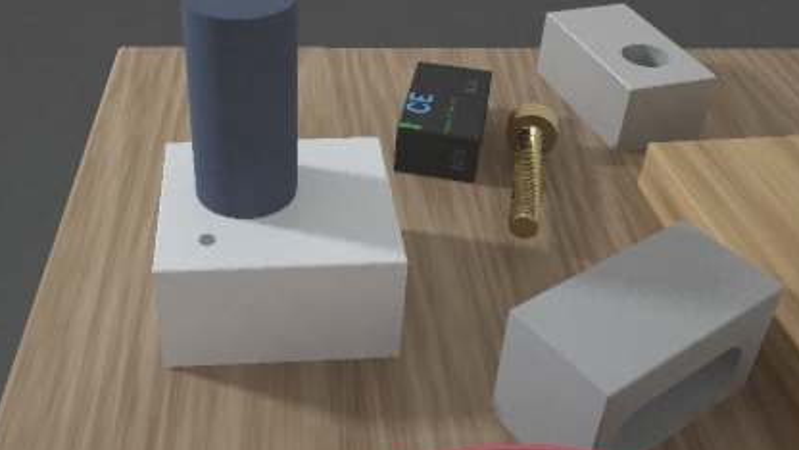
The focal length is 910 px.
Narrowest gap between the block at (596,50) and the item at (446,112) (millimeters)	37 mm
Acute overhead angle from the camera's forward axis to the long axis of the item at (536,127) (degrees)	6°
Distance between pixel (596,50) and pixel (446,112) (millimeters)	72 mm
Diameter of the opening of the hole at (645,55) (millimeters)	19 mm
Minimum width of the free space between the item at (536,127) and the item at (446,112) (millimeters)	9 mm
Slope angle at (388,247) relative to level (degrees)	0°
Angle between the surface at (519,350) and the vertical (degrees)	0°
